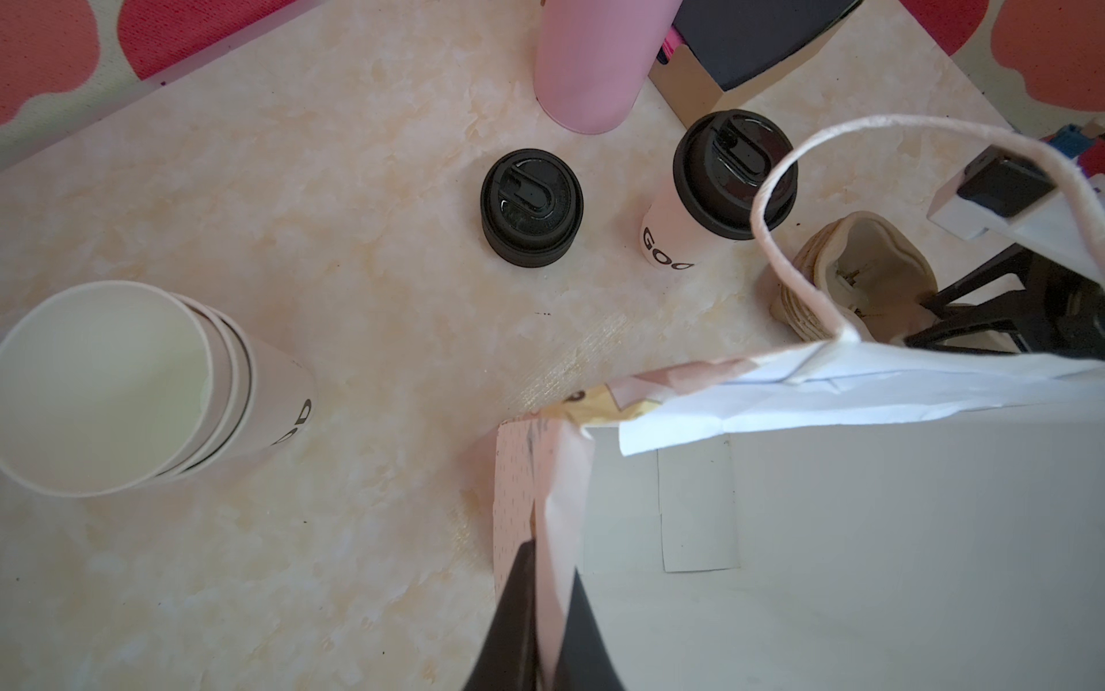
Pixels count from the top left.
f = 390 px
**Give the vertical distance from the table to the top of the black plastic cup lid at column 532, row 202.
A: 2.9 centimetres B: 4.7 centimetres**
B

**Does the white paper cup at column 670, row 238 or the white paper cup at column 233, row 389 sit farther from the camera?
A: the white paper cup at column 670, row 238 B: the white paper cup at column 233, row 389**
A

